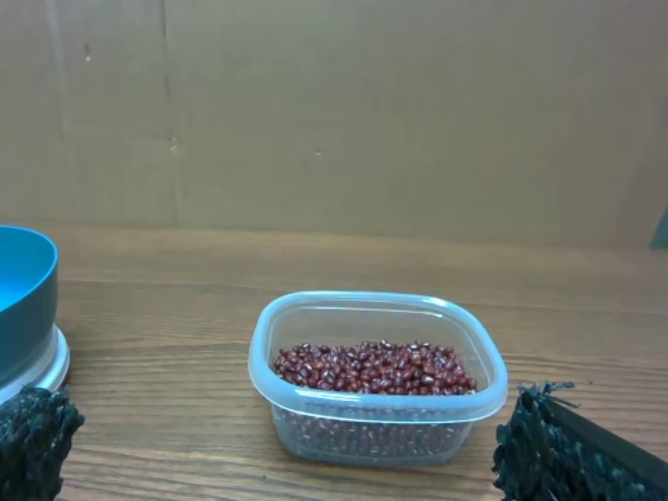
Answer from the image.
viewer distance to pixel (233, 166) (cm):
59.5
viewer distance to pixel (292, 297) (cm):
34.1
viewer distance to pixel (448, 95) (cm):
57.1
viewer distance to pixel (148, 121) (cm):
56.5
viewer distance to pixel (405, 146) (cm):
59.7
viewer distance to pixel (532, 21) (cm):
54.0
